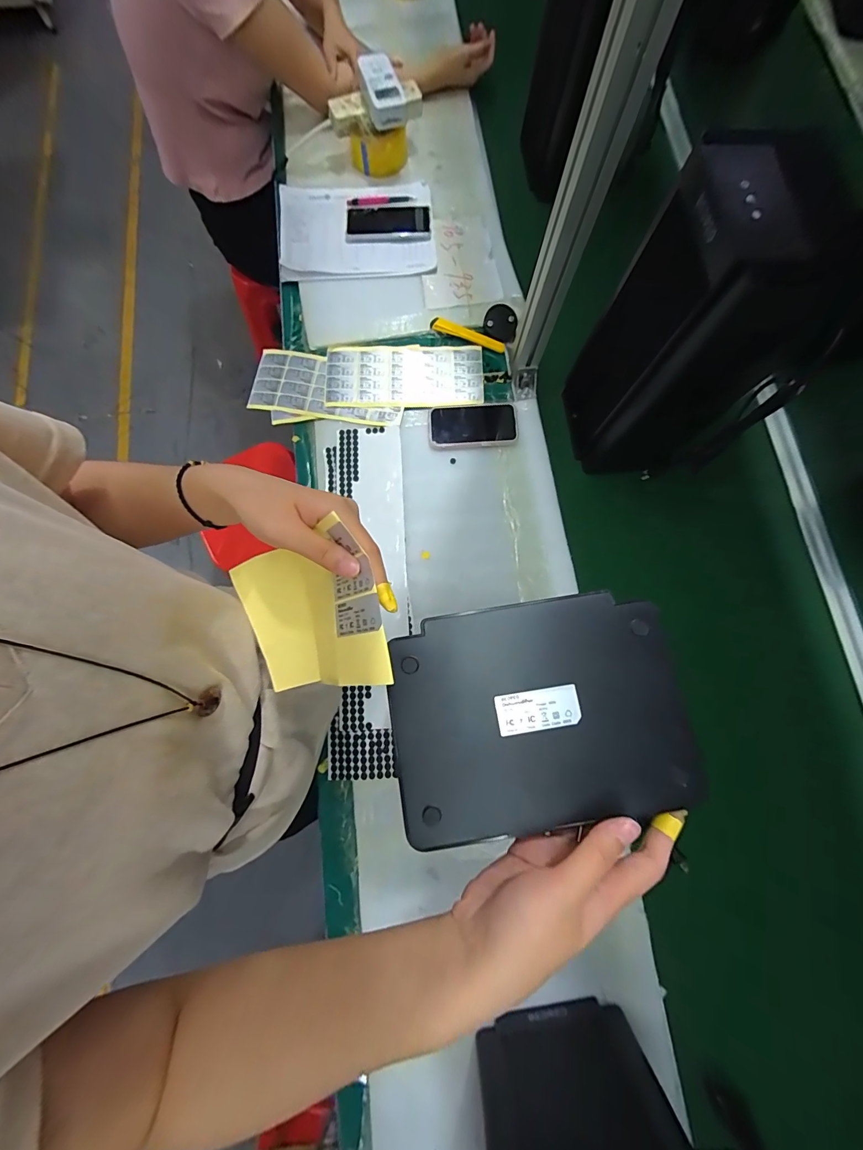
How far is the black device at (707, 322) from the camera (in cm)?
51.9
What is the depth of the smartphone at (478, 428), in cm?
68.0
